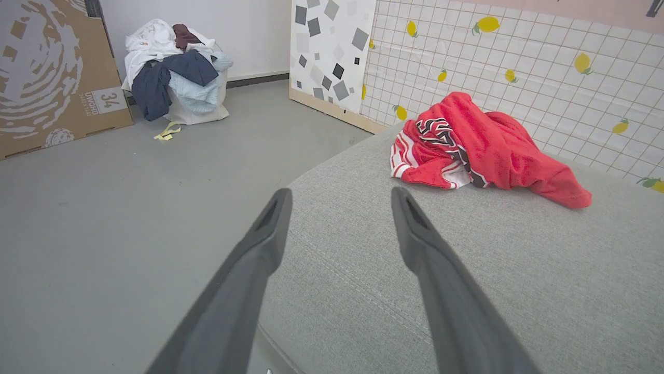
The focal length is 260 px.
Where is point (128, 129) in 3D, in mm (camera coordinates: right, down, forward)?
(-1016, -235, 1229)

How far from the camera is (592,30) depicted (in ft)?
2.30

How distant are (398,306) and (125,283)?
69.3cm

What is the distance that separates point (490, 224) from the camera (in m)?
0.29

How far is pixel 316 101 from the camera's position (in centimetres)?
151.5

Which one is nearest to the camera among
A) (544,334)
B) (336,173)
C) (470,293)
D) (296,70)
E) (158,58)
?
(470,293)

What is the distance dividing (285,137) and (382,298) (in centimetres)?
111.5

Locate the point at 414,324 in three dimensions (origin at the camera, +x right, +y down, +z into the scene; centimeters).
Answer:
(7.3, 13.1, 22.0)

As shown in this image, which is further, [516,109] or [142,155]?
[142,155]

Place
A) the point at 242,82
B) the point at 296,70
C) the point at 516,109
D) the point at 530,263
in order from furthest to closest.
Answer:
1. the point at 242,82
2. the point at 296,70
3. the point at 516,109
4. the point at 530,263

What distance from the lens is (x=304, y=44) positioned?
4.592ft

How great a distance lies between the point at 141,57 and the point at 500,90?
1449 millimetres

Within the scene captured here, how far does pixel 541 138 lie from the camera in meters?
0.88

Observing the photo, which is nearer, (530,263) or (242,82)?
(530,263)

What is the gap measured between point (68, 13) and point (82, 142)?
53.3 cm

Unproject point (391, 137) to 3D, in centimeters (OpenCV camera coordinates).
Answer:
(11.3, -7.4, 48.3)

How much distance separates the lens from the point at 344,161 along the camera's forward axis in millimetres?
412

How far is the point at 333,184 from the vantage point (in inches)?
14.11

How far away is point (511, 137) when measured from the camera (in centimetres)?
34.8

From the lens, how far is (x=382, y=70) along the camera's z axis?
1.17 m

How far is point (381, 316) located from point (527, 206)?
0.801 feet

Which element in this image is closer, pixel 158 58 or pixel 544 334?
pixel 544 334

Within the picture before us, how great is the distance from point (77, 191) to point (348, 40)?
1.26 meters
